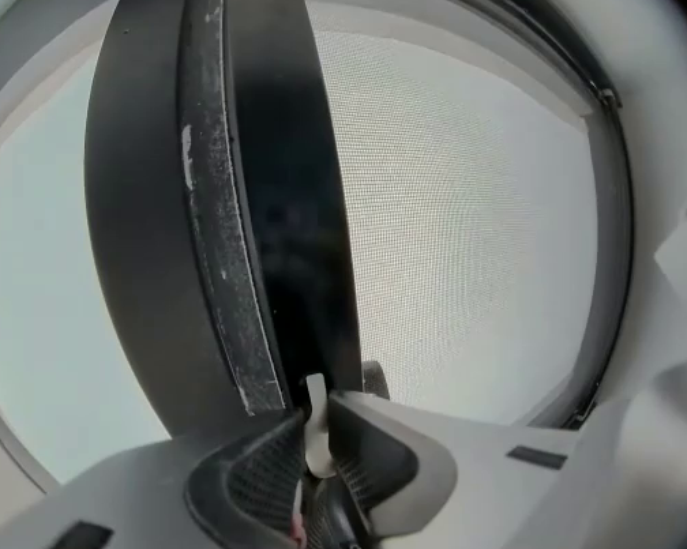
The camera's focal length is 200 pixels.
Along the viewing direction, how far away is the surface at [323, 164] (centimeters)? A rough figure will do. Depth: 8 cm.
Give me the range from the camera to the surface at [267, 236]. In centimeters, please. A rough figure will do. That's 8 cm.
From this vantage point, how far off is the surface at [269, 187] (centimeters)? A rough figure will do. Close to 8 cm.
Report the depth value at the surface at [297, 286]. In centimeters, please. A rough figure will do. Around 9 cm.
Estimate the true distance between the surface at [267, 236] and the surface at [306, 199]. In centimeters, please. A rough figure will do. Roughly 2 cm in a straight line.
